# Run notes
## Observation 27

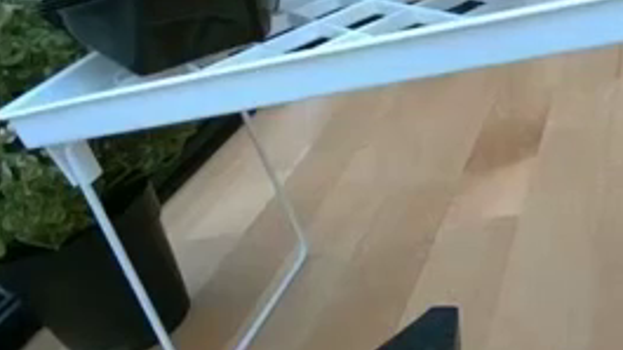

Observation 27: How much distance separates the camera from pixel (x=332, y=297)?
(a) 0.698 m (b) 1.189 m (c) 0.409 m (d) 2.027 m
c
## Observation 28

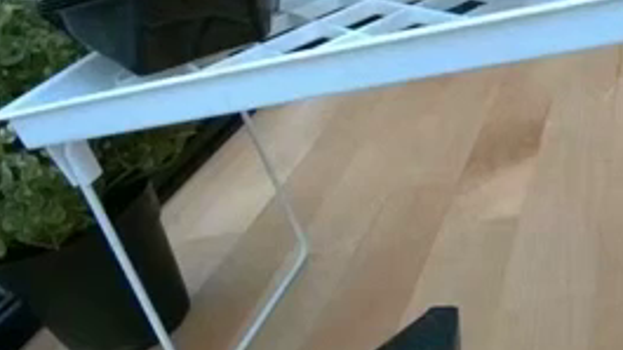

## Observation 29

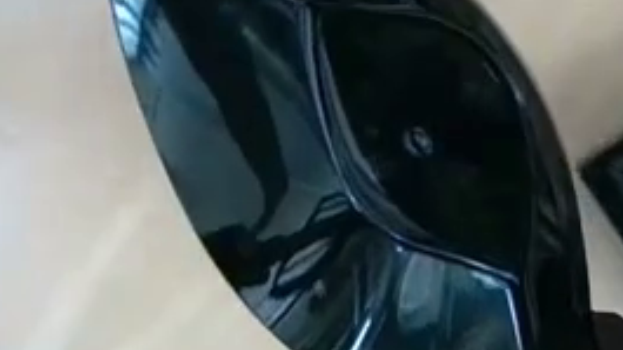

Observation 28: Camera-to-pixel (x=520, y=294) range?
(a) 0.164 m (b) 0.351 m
b
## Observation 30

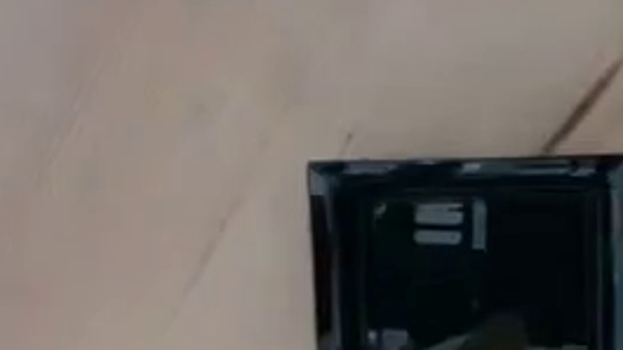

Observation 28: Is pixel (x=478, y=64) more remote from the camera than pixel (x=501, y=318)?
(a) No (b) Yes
a
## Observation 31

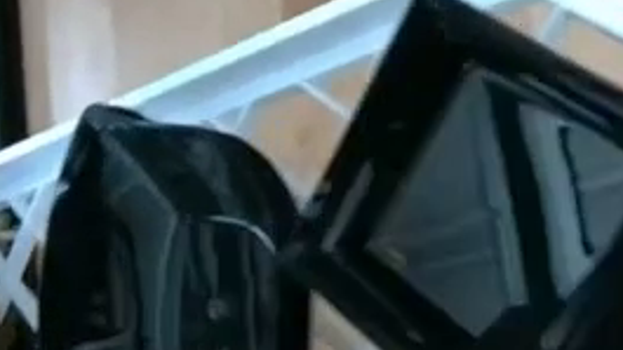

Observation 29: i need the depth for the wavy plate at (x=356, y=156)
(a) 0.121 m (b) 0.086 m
a
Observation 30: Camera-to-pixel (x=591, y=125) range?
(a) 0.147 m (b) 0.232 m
a
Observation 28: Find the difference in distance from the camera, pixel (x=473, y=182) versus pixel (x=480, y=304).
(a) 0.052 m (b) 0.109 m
b
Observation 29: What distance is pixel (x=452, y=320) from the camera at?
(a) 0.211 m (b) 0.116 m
b
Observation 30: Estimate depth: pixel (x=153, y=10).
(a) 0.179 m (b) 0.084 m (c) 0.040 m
a
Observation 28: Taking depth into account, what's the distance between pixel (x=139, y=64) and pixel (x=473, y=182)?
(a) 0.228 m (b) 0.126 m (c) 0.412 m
a
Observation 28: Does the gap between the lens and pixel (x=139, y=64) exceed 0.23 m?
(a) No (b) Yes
b
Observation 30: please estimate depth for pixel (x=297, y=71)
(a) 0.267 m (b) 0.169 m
b
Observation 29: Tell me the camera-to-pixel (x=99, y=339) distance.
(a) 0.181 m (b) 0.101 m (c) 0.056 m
a
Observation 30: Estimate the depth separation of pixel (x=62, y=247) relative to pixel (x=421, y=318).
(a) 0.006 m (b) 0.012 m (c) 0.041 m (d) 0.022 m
c
